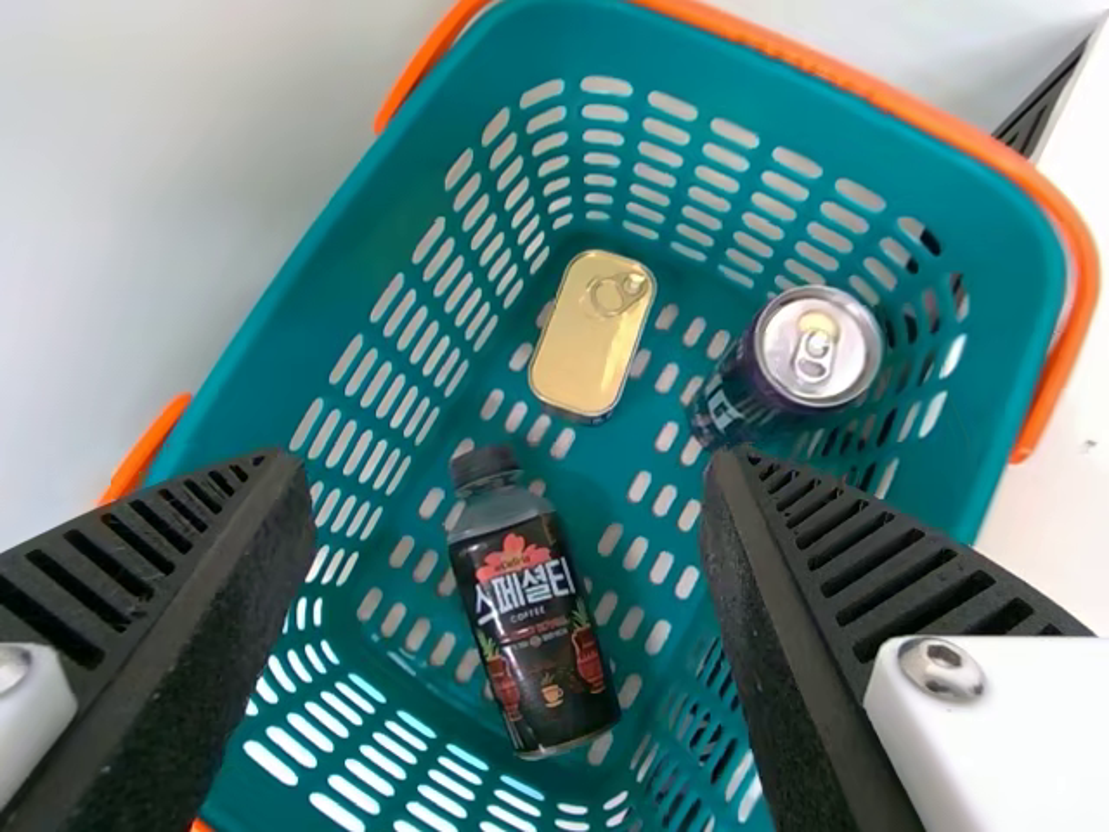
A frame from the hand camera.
Judging by the image, how wide do you think the gold tin is? Round it. Say it as you would aloud.
Answer:
Two inches
Give an estimate of the overall length of the gold tin. Round it. Say it as you would aloud.
Answer:
Four inches
Depth of the dark can from the viewer? Round it. Say it as you would aloud.
Answer:
Twelve inches
For my lab report, what is the width of the dark coffee bottle? Round it. Say it as you would aloud.
Answer:
Two inches
Can you estimate how long the dark coffee bottle is? Round it. Say it as you would aloud.
Answer:
Six inches
How far into the scene is the gold tin, counting from the camera? Round it. Say it as you would aloud.
Answer:
Sixteen inches
